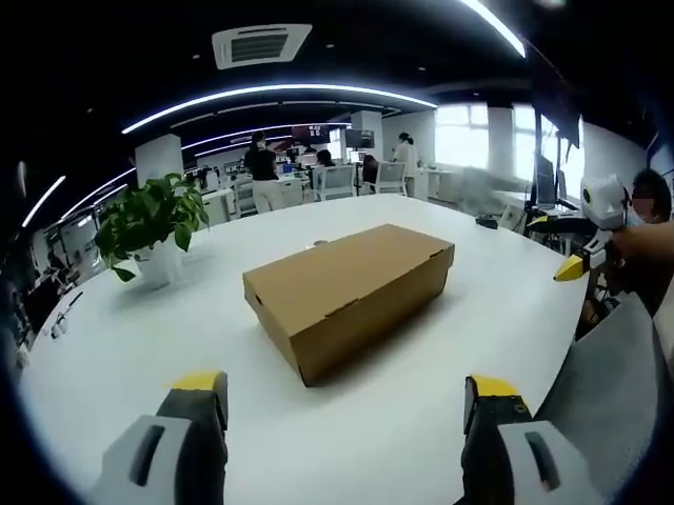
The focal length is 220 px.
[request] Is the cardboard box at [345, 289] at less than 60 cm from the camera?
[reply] yes
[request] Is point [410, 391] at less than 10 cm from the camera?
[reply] no
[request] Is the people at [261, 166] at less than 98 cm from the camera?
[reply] no
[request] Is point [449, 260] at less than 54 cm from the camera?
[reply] yes
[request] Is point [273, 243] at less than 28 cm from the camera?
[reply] no
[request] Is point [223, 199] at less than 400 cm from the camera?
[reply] yes
